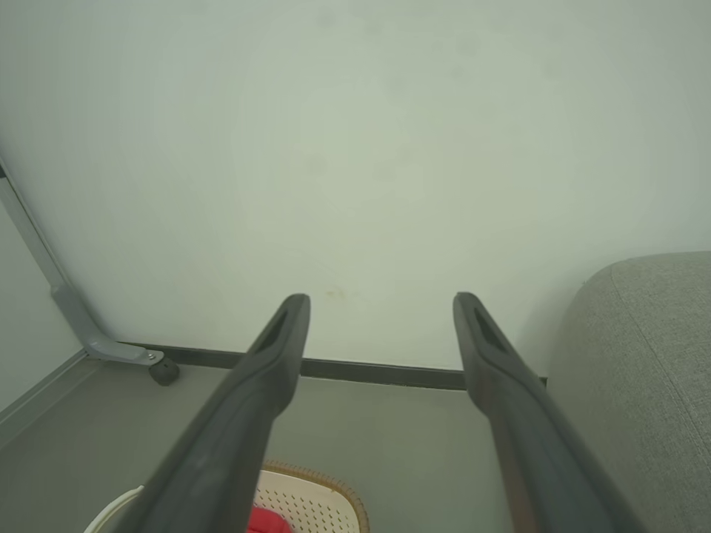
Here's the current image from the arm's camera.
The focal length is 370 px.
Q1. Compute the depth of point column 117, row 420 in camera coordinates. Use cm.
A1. 76.1

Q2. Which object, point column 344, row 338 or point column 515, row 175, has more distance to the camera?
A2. point column 344, row 338

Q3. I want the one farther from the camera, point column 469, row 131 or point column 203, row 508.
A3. point column 469, row 131

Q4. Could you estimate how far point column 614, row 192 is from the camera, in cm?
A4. 43.2

